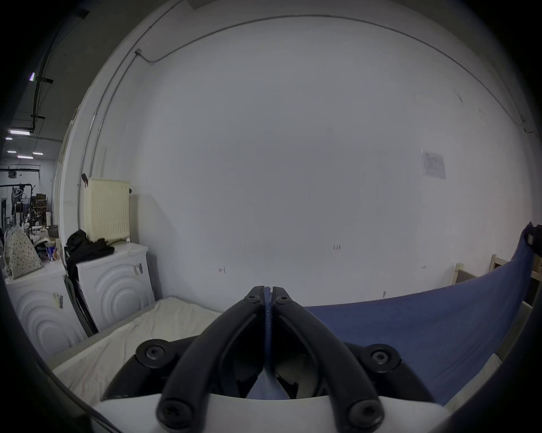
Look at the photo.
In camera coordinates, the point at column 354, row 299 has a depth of 75.8 cm.
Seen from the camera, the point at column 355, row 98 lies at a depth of 69.7 cm.
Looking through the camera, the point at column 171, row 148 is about 97.4 cm away.
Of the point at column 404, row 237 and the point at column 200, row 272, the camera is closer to the point at column 404, row 237.
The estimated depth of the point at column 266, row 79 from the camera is 79.7 cm.
